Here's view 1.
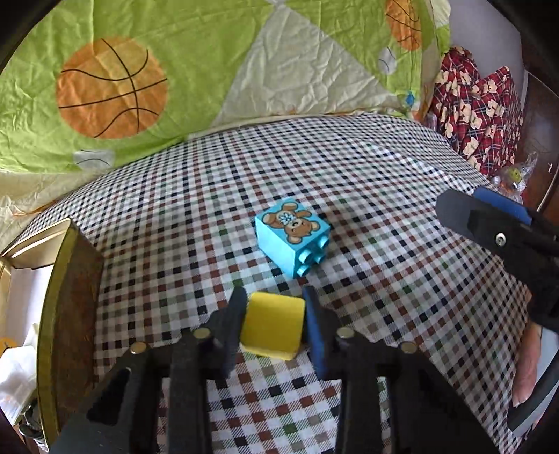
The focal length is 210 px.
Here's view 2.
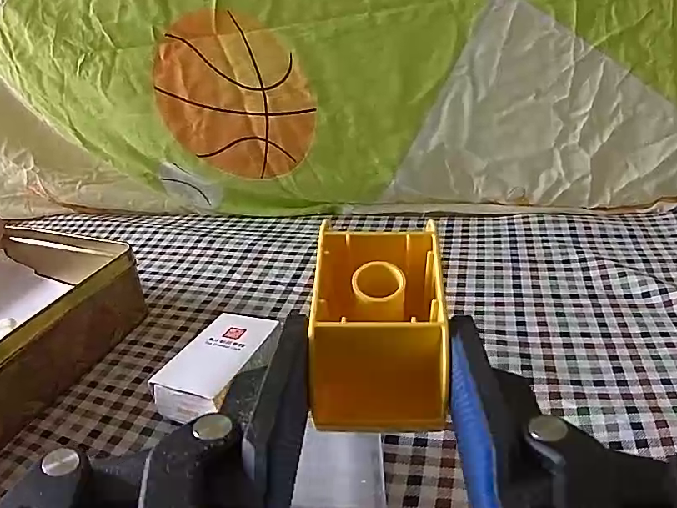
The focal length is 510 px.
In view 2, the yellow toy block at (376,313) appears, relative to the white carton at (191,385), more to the right.
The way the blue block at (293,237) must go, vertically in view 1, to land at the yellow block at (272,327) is down.
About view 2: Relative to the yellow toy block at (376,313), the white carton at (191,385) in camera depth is farther.
